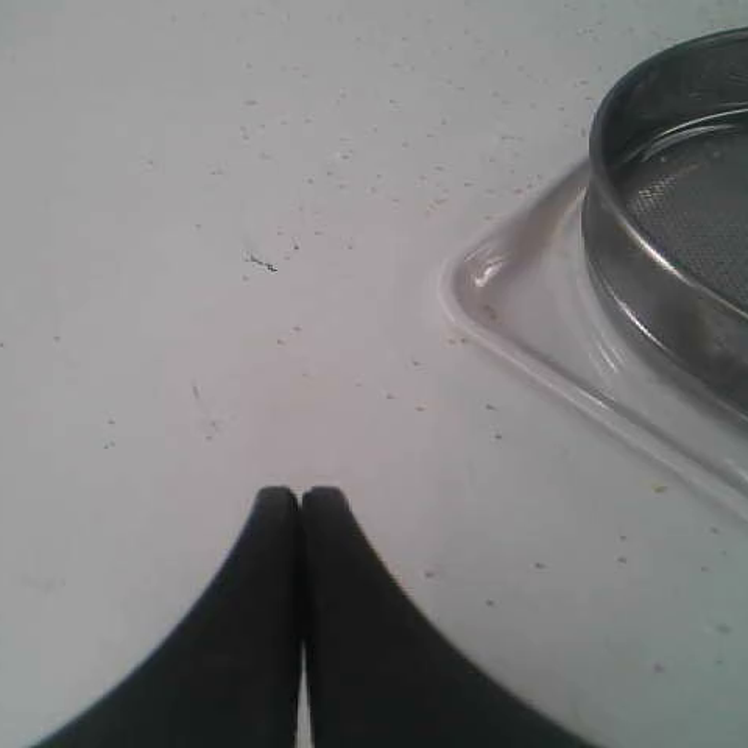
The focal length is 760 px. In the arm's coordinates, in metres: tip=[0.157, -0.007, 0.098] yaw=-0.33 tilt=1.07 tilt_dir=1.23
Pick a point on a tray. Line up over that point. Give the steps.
Tray: pixel (524, 304)
Where the gripper would land: (286, 729)
Error right in the image ≈ 0.090 m
Error up in the image ≈ 0.149 m
Image right, in the arm's axes = (cos(yaw), sin(yaw)) = (cos(-0.33), sin(-0.33)) = (0.946, -0.324)
Image up, in the arm's axes = (-sin(yaw), cos(yaw)) = (0.324, 0.946)
Move = error right × image right + error up × image up = 0.090 × (0.946, -0.324) + 0.149 × (0.324, 0.946) = (0.133, 0.112) m
New position = tip + move = (0.157, -0.007) + (0.133, 0.112) = (0.290, 0.105) m
Length of the move = √(0.133² + 0.112²) = 0.174 m
Lined up before the move (within 0.02 m)? 0.174 ≥ 0.02, so no
